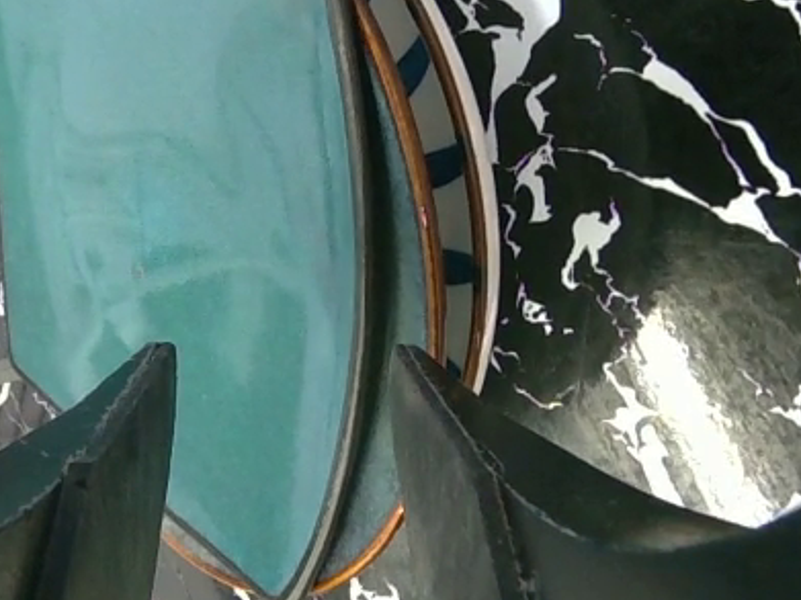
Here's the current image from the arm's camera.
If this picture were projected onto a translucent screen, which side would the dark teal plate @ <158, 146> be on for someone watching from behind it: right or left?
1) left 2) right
2) right

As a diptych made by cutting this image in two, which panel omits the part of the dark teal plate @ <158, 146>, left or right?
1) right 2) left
1) right

